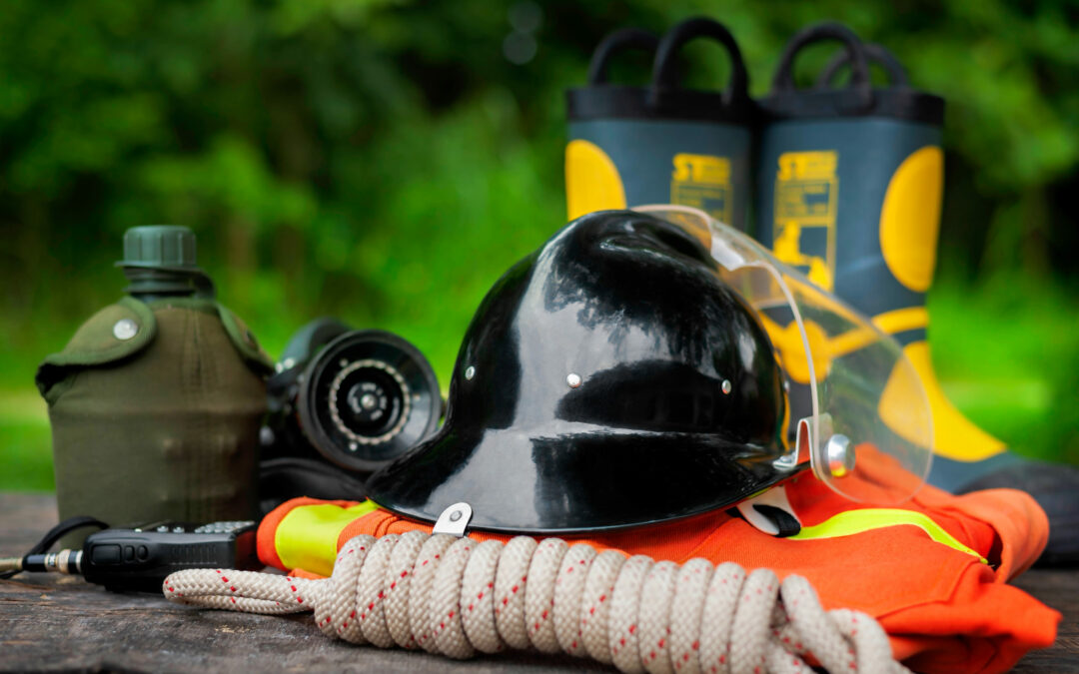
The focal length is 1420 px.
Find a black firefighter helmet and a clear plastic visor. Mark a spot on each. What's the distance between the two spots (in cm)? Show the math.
Black firefighter helmet: at (601, 391), depth ≈ 98.7 cm
Clear plastic visor: at (828, 371), depth ≈ 114.8 cm
Difference in the image plane ≈ 19.2 cm
Depth difference = 114.8 − 98.7 = 16.1 cm
Straight-line distance = √(difference in the image plane² + depth difference²) = √(19.2² + 16.1²) = 25.1 cm
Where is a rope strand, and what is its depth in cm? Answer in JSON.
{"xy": [557, 607], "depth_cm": 85.6}
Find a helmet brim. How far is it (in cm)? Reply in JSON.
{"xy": [574, 476], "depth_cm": 95.5}
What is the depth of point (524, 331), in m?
1.013
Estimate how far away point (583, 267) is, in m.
1.032
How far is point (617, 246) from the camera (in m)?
1.050
